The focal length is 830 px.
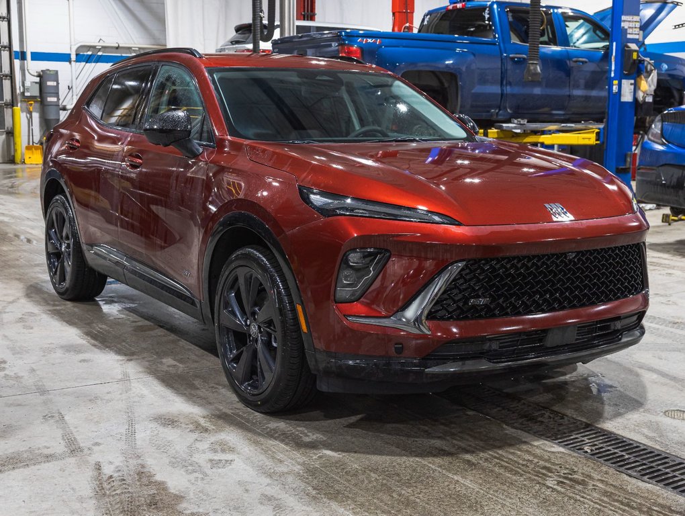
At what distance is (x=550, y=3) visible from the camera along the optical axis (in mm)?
19641

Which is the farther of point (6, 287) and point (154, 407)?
point (6, 287)

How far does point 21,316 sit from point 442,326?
333cm

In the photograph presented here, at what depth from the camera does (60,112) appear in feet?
64.1

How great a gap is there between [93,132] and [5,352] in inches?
57.1

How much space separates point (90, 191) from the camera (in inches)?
195

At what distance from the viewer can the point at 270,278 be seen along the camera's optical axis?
10.9ft

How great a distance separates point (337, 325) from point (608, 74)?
8250mm

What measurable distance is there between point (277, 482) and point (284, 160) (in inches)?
51.7

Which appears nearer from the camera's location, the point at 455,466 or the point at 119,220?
the point at 455,466

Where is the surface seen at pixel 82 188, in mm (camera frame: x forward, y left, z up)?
(5066, 1589, 426)

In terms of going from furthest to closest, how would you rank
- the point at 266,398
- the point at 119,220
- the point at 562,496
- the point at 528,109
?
the point at 528,109, the point at 119,220, the point at 266,398, the point at 562,496

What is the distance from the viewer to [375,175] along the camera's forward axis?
3219 mm

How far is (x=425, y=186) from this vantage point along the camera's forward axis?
3.15 meters

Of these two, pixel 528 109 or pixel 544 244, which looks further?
pixel 528 109

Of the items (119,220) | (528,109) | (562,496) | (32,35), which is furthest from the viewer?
(32,35)

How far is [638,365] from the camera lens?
4.32 meters

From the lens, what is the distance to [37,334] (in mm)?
4848

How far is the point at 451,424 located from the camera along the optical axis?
11.4ft

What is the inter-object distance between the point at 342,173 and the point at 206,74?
4.26 ft

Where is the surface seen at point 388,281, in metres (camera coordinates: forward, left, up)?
(2.97, -0.17, -0.09)

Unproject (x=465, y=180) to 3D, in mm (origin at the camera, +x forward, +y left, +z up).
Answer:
(3283, -486, 308)

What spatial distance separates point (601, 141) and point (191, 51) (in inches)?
298
